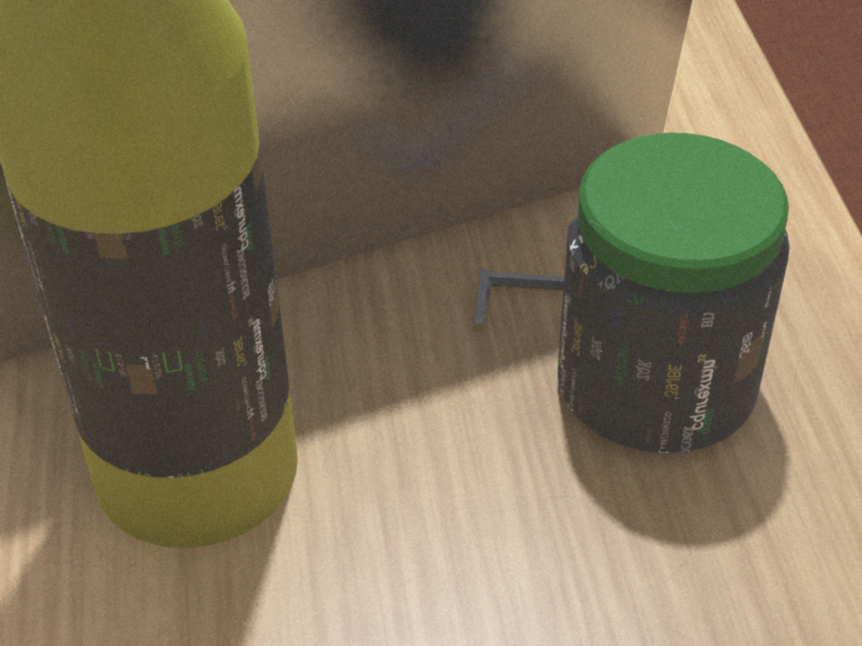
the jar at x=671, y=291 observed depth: 48.2 centimeters
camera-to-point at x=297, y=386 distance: 57.0 centimeters
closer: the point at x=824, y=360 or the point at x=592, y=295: the point at x=592, y=295
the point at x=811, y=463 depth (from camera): 54.0 centimeters
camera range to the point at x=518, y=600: 49.9 centimeters
